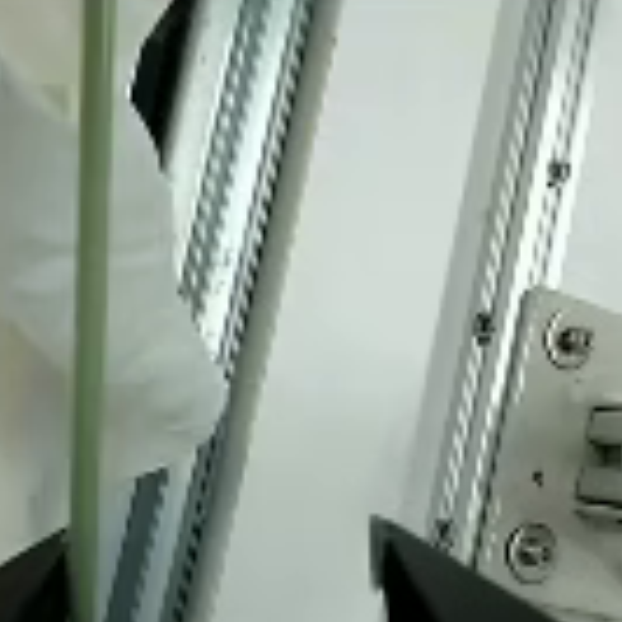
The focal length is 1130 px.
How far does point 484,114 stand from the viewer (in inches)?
15.28

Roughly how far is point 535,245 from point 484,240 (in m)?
0.017

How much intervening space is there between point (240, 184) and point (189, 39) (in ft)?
0.147

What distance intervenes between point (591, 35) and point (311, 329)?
15.4cm

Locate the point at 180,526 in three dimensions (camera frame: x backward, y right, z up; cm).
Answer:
(-32.4, -3.8, -6.3)

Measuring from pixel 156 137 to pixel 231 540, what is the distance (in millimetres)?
120

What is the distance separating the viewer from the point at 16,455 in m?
0.285

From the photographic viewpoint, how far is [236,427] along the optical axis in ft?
1.094

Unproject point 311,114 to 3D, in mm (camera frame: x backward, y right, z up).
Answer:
(-354, 0, 60)

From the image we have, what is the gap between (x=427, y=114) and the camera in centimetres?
37.6

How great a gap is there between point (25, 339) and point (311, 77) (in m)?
0.131

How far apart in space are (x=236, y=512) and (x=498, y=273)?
0.397 ft

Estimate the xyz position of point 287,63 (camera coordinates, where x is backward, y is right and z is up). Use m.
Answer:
(-0.350, -0.007, 0.075)

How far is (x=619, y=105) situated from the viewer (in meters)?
0.418

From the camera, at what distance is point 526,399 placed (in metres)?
0.369

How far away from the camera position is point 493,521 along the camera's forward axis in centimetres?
36.2

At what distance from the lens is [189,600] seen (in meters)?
0.325

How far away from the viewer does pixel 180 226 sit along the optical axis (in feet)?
1.090
